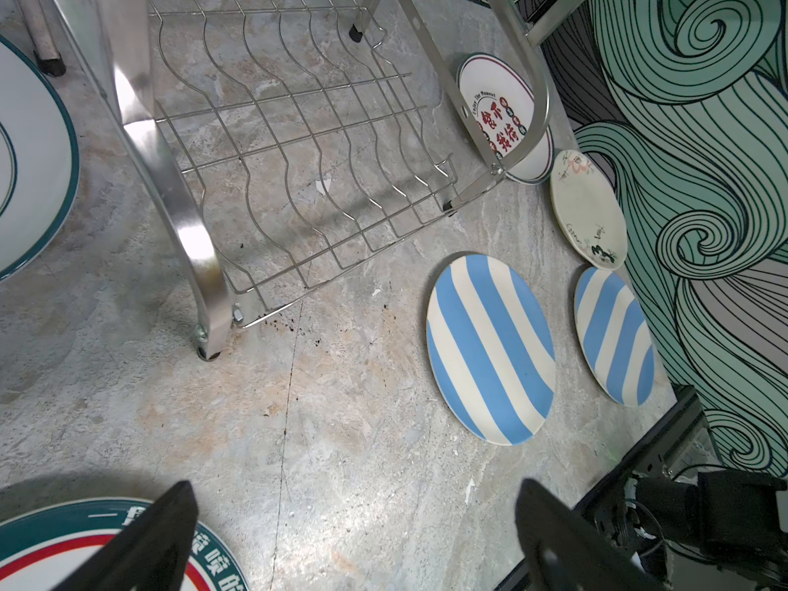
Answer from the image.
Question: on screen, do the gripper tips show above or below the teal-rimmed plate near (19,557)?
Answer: The gripper tips appear above the teal-rimmed plate near (19,557) in the picture.

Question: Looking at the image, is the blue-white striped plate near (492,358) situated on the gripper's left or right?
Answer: The answer is right.

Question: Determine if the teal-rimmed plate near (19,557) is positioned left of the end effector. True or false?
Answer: True.

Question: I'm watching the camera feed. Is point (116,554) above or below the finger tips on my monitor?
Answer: Point (116,554) appears below the finger tips in the image.

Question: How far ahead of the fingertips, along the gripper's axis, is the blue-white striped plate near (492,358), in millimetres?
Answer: I'd say 254 mm.

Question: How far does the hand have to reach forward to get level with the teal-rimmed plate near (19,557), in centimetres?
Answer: That'd be 4.0 cm.

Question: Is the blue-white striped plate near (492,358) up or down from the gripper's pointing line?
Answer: It's down in the gripper's frame.

